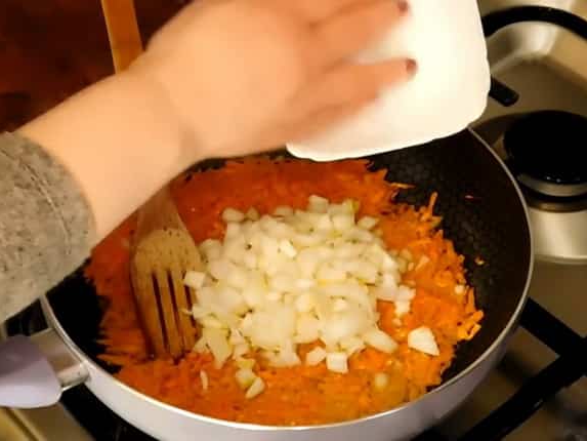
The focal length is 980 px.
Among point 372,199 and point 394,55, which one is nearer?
point 394,55

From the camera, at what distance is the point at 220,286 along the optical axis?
0.74 meters

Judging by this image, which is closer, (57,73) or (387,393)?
(387,393)

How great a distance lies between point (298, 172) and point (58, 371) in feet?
1.04

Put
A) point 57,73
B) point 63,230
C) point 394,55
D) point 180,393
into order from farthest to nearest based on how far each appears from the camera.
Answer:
point 57,73, point 180,393, point 394,55, point 63,230

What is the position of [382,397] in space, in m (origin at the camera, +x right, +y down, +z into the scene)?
(0.06, 0.12, 0.68)

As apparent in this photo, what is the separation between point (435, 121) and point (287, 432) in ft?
0.64

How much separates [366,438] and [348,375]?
114mm

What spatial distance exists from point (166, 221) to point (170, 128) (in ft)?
0.70

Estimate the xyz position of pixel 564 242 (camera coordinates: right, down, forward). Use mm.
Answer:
(209, 17, 762)

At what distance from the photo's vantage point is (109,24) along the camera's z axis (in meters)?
0.65

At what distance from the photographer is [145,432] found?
61 cm

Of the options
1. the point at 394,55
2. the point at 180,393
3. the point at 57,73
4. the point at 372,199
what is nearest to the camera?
the point at 394,55

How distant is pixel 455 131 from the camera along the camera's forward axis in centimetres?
58

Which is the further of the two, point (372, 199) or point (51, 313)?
point (372, 199)

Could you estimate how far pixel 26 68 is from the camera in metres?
0.99

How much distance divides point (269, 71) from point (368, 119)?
9 centimetres

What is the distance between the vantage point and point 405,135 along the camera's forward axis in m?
0.57

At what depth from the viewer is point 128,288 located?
0.73 m

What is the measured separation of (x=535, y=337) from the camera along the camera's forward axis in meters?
0.69

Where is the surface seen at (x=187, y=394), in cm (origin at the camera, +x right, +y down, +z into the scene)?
(-7, 12, 67)

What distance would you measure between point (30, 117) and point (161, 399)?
0.46 meters

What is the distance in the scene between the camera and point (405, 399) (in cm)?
68
